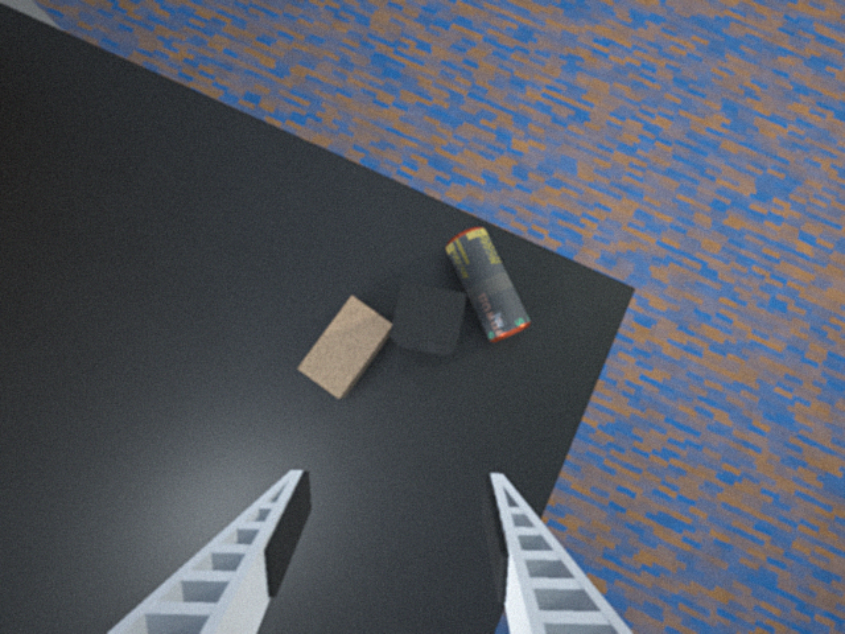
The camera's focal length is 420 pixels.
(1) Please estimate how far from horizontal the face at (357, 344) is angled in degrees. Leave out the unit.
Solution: 0
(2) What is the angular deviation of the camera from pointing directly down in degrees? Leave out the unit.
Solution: 8
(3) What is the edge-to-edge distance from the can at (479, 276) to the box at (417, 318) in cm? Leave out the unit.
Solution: 2.5
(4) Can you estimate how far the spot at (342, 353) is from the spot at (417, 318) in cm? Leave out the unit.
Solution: 14.8
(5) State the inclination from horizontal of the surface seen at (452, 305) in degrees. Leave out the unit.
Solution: 0
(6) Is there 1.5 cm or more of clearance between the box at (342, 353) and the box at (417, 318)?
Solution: nope
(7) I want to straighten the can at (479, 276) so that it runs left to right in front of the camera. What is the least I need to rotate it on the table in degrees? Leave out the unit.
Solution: 65
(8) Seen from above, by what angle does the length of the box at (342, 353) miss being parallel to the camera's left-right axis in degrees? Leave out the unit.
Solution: 55
